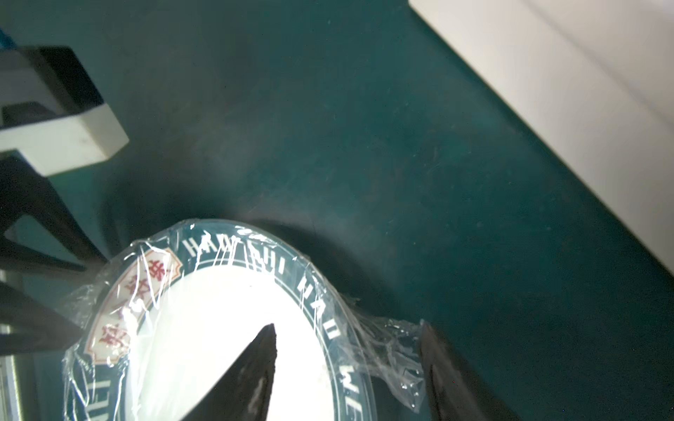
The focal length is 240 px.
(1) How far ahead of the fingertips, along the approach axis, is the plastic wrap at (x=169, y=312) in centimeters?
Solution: 5.4 cm
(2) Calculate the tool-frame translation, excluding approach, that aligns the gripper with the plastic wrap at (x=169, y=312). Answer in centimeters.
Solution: Left by 12.2 cm / down by 4.5 cm
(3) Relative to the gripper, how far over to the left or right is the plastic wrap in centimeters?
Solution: Left by 12.2 cm
